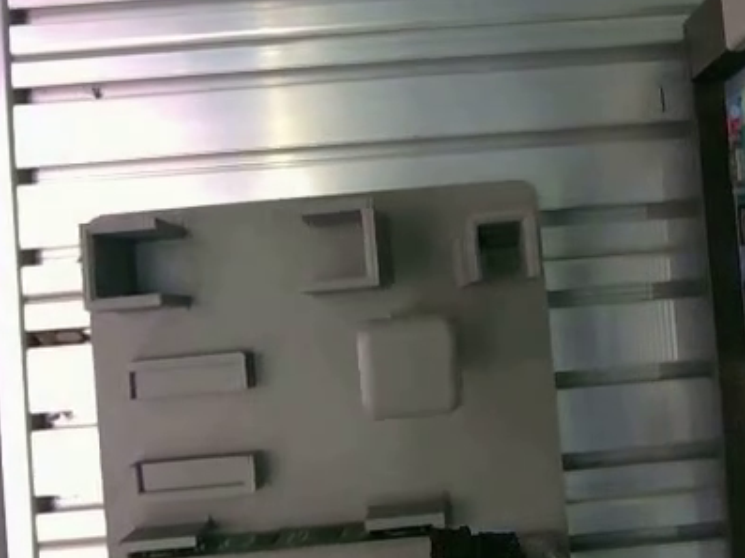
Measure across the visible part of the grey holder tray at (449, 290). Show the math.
True size ≈ 22.0 cm
Opposite edges: (94, 445), (556, 402)
Size in pixels = sqrt((556 - 94)^2 + (445 - 402)^2) = 464 px
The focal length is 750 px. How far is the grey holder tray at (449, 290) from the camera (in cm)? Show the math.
Depth = focal length * true size / size in pixels = 750 * 22.0 / 464 = 35.6 cm
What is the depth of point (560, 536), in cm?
35.4
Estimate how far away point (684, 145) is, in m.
0.37
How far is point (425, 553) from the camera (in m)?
0.35
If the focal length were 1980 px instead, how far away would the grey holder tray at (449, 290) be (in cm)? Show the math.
Depth = focal length * true size / size in pixels = 1980 * 22.0 / 464 = 93.9 cm
